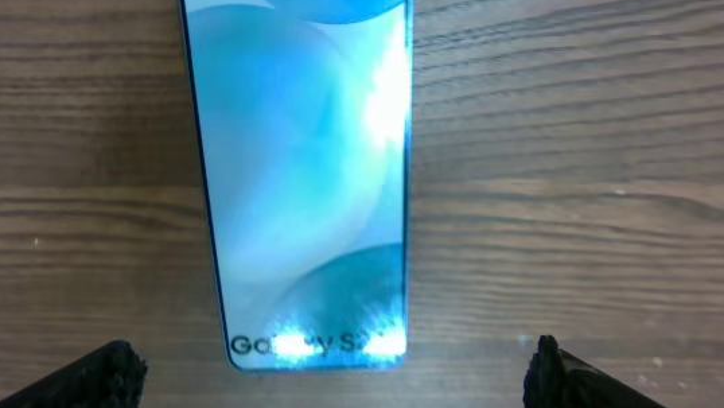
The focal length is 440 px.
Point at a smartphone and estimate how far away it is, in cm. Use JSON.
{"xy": [299, 31], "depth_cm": 14.5}
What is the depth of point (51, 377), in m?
0.074
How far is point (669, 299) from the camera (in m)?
0.189
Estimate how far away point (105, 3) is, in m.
0.151
